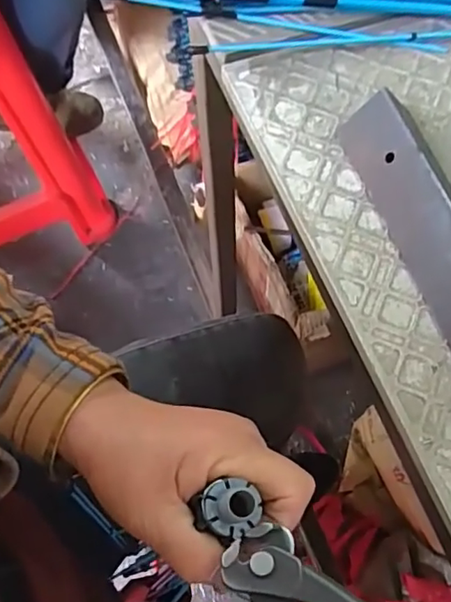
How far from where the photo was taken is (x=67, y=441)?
258 mm

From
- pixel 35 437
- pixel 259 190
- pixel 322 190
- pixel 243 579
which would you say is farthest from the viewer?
pixel 259 190

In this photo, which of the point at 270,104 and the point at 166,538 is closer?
the point at 166,538

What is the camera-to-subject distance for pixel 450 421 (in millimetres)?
270

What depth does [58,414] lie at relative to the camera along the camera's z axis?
26.4cm

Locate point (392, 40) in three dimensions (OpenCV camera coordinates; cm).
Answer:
(10.7, -15.8, 38.5)

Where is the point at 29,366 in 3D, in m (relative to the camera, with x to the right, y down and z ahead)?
(-0.090, 0.033, 0.269)

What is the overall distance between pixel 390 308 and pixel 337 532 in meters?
0.753

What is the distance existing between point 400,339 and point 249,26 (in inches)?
8.73

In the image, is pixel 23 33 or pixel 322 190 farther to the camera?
pixel 23 33

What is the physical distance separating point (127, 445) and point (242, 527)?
63 mm

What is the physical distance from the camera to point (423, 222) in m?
0.309

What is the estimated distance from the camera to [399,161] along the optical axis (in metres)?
0.325

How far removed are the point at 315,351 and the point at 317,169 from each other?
24.50 inches

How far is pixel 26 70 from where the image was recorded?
1.018 metres

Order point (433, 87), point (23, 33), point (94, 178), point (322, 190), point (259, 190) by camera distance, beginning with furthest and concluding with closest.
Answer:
point (94, 178), point (259, 190), point (23, 33), point (433, 87), point (322, 190)

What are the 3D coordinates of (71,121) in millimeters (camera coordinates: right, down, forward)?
(-278, -313, 1164)

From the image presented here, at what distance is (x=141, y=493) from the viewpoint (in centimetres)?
23.1

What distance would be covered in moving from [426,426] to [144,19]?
1285mm

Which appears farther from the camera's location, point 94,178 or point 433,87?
point 94,178

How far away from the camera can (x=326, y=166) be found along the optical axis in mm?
346

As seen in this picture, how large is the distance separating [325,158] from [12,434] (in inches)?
9.10

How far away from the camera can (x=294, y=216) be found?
0.333 metres
